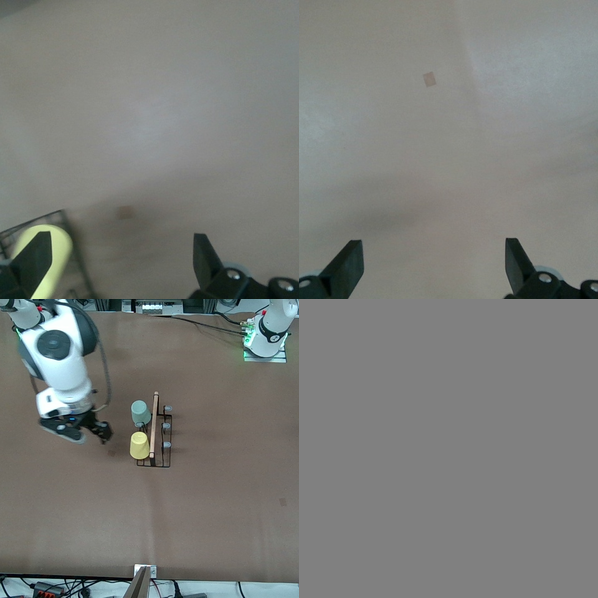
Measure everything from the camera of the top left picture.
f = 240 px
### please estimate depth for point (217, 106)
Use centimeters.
43.1

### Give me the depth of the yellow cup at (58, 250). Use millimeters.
337

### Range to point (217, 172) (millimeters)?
430

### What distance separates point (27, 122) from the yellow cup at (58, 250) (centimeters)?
23.8

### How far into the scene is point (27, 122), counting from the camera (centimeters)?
43.6

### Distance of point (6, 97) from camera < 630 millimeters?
yep

